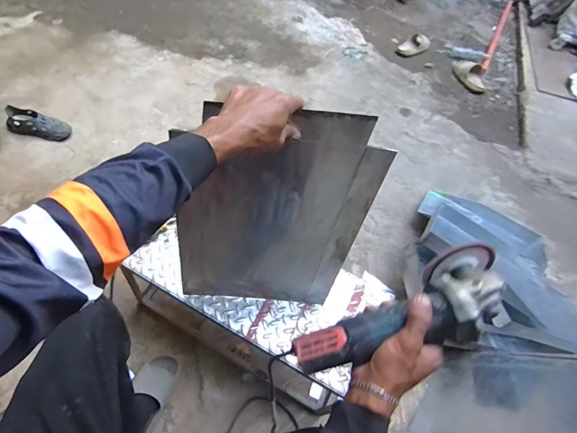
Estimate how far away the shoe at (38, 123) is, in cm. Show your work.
Opposite edges: (7, 118), (72, 132)
True span across the line of sight ≈ 29.7 cm
Span in the image = √((72 - 7)² + (132 - 118)²) = 66 px
Focal length ≈ 330 px
Depth = focal length × true span / span in the image = 330 × 29.7 / 66 = 148.5 cm
